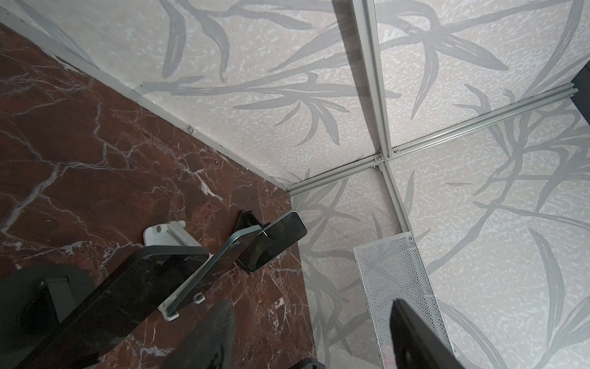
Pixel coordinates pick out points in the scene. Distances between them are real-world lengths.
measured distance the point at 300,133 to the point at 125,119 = 15.4 inches
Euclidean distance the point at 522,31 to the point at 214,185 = 28.3 inches
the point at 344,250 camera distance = 33.2 inches
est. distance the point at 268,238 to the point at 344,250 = 16.6 inches
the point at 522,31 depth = 18.3 inches
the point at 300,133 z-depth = 26.1 inches
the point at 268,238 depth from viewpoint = 20.0 inches
